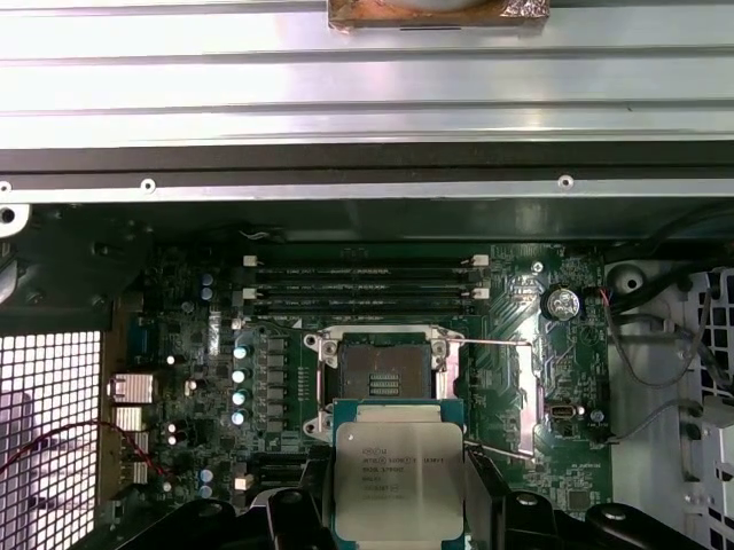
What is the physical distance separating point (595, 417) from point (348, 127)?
25.3 centimetres

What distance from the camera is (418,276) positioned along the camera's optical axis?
0.293 metres

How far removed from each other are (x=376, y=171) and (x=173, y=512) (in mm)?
111

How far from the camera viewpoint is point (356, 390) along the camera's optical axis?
0.288 metres

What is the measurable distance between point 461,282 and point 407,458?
159 mm

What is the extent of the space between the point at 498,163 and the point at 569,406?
0.189 meters

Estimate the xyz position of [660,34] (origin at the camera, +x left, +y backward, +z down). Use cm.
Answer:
(-20.8, -31.7, -17.4)

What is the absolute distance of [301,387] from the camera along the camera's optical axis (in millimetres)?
291

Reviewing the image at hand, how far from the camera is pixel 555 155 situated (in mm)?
147

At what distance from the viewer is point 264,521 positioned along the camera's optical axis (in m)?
0.104

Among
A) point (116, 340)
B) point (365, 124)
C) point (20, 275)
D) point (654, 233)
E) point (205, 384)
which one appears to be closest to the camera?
point (20, 275)

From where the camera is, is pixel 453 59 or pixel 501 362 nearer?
pixel 501 362

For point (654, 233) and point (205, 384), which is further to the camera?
point (205, 384)

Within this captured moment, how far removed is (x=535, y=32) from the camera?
321 mm

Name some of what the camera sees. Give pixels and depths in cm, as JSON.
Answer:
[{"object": "cpu", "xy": [398, 476], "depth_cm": 15.0}]

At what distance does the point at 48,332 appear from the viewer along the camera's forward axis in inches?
8.58

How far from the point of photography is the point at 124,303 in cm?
27.4

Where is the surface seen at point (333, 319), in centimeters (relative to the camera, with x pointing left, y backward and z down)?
(2.1, -29.4, 2.4)
